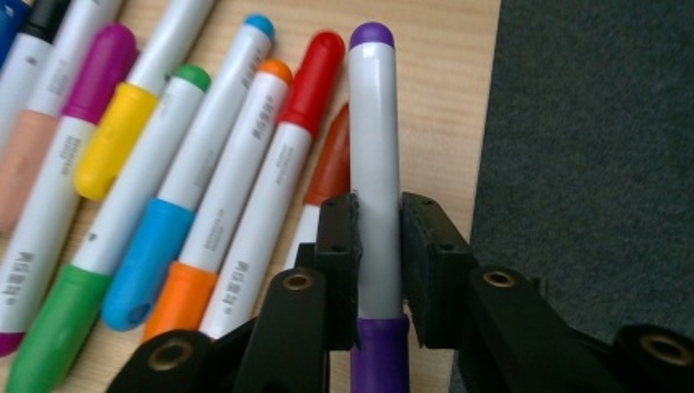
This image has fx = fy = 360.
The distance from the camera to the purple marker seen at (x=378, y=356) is 91mm.
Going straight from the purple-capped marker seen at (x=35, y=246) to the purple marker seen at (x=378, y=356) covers 130mm.
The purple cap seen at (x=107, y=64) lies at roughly 148mm from the camera.
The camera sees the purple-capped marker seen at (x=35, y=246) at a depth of 130mm.
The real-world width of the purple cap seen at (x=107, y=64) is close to 16mm.
